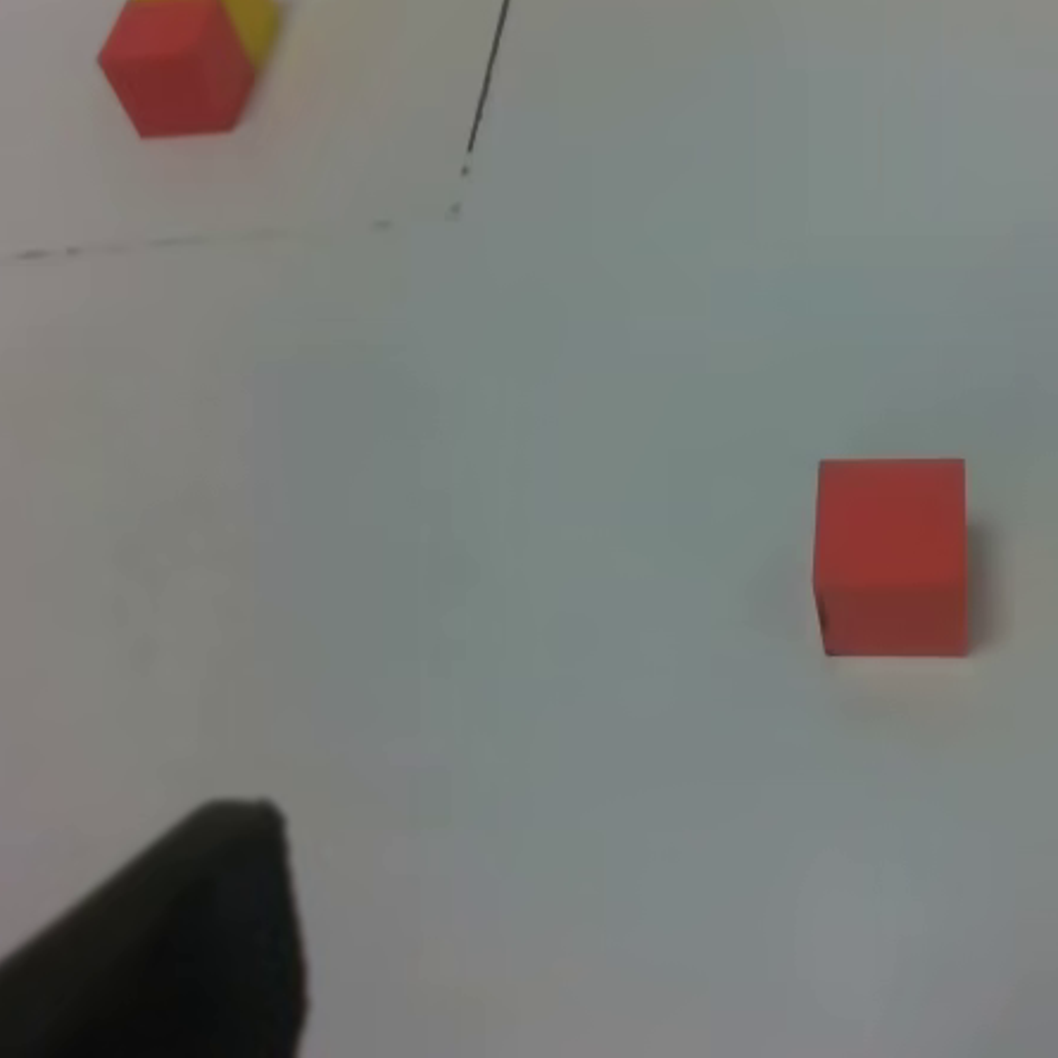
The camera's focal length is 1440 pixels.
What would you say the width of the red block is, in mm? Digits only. 39
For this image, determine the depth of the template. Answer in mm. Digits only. 567
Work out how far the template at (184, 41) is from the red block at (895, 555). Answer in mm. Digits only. 369
